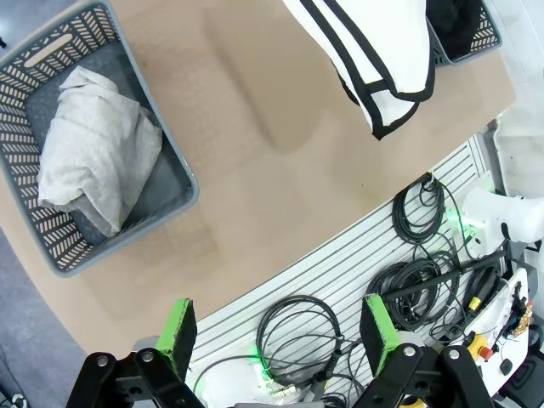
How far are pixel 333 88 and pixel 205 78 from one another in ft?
0.712

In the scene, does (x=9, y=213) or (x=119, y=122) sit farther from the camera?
(x=9, y=213)

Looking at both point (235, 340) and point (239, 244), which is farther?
point (235, 340)

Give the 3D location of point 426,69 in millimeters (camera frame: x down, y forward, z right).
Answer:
(-120, 230, 137)

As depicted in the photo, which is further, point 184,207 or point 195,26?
point 195,26

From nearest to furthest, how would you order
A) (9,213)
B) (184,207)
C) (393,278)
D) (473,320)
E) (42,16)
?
(184,207) → (9,213) → (393,278) → (473,320) → (42,16)

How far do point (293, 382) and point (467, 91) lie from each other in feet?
2.663

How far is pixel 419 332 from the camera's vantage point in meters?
0.791

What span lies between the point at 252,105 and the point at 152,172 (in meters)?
0.188

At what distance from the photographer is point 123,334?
465 mm

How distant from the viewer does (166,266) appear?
470mm

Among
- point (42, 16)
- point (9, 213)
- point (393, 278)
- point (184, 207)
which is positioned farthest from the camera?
point (42, 16)

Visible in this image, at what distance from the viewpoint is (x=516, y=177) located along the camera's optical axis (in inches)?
61.03

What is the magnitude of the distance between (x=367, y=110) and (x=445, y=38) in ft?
1.146

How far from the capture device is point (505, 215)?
623 millimetres

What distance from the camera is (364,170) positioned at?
1.738 feet

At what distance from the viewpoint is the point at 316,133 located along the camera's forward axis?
0.501 metres

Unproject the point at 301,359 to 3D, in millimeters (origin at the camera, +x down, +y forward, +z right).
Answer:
(394, 711, 75)

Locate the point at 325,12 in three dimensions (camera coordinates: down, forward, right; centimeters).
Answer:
(-16.8, 22.9, 4.7)

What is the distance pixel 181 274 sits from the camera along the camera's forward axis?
47.8 centimetres

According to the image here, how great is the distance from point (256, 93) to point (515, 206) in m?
0.683

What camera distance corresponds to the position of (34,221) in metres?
0.311

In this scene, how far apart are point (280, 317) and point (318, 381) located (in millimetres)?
184
